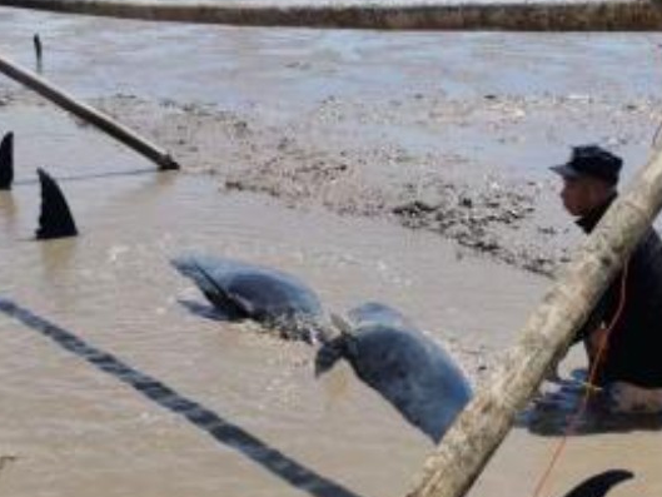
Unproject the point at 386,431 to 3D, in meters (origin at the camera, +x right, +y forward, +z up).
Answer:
(0.23, 5.17, -0.77)

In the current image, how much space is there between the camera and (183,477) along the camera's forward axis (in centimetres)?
472

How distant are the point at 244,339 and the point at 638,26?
310cm

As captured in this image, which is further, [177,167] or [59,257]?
[177,167]

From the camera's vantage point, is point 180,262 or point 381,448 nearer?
point 381,448

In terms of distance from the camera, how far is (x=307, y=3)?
4.97m

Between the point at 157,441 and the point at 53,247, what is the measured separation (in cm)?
329

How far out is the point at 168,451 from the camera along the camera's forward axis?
495 cm

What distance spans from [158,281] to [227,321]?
92 cm

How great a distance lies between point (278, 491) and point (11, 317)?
255 cm

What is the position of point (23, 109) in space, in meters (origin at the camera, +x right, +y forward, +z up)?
(-3.32, 13.71, 1.51)

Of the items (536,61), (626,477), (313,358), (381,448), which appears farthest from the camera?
(536,61)

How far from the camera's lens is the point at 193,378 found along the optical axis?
18.8ft

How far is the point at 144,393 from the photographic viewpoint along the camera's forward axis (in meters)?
5.55

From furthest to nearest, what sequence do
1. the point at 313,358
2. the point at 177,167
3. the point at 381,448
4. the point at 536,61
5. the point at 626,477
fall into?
1. the point at 536,61
2. the point at 177,167
3. the point at 313,358
4. the point at 381,448
5. the point at 626,477

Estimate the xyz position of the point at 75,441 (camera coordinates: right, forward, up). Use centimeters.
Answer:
(-101, 502, -77)

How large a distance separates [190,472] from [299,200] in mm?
4799

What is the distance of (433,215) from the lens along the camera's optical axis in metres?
8.77

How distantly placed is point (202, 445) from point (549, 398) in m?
1.62

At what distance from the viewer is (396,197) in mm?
9413

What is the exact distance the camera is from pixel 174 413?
5.33 m

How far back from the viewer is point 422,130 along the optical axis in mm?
12861
